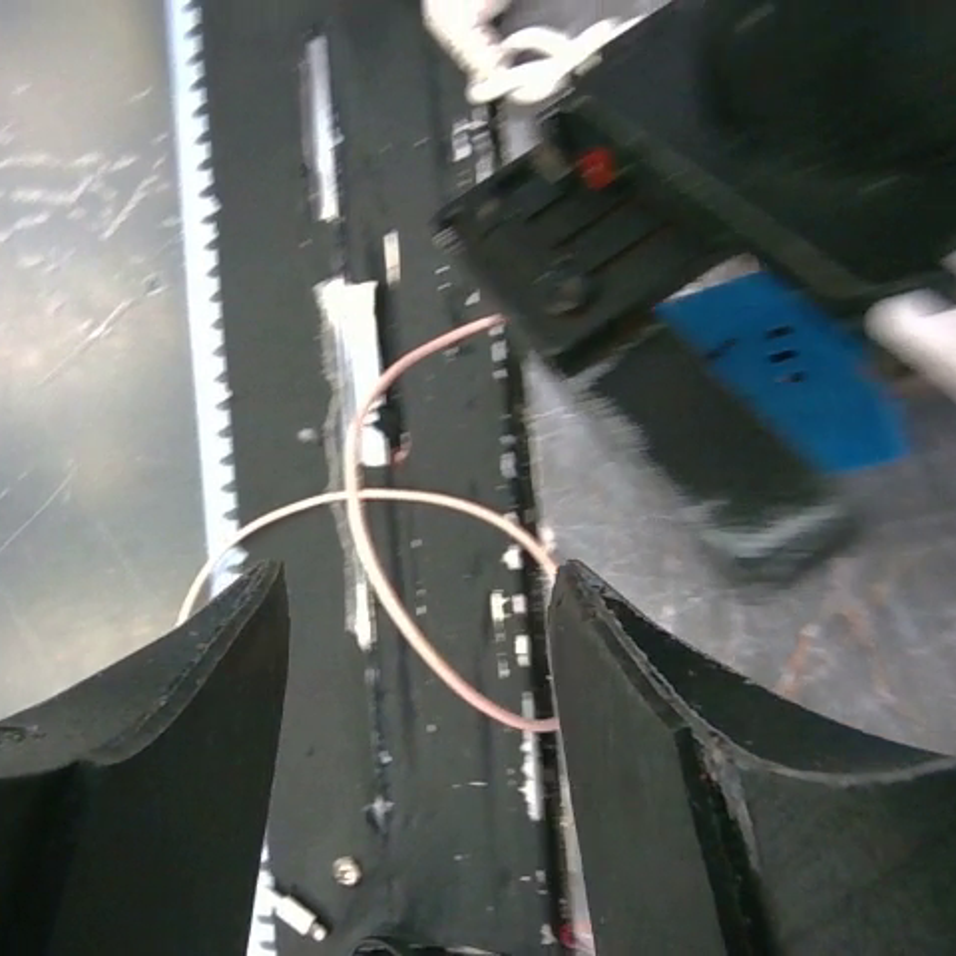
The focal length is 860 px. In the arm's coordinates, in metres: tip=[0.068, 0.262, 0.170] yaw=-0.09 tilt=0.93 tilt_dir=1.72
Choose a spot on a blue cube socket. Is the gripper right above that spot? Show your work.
Blue cube socket: pixel (787, 359)
Spot straight below the gripper: (565, 530)
Error right in the image ≈ 0.068 m
Error up in the image ≈ 0.049 m
Image right, in the arm's axes = (cos(yaw), sin(yaw)) = (cos(-0.09), sin(-0.09)) = (0.996, -0.090)
Image up, in the arm's axes = (-sin(yaw), cos(yaw)) = (0.090, 0.996)
Move = error right * image right + error up * image up = 0.068 * (0.996, -0.090) + 0.049 * (0.090, 0.996) = (0.072, 0.043) m
Target = tip + move = (0.068, 0.262) + (0.072, 0.043) = (0.140, 0.305) m
Distance to move = sqrt(0.072^2 + 0.043^2) = 0.084 m
Lined up (within 0.02 m)? 0.084 >= 0.02, so no
